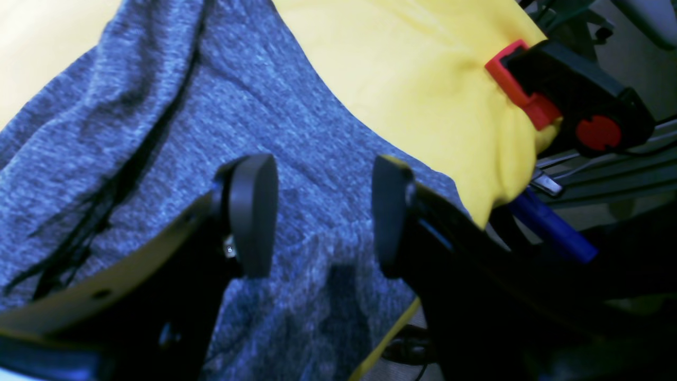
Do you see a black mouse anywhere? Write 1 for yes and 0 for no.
0
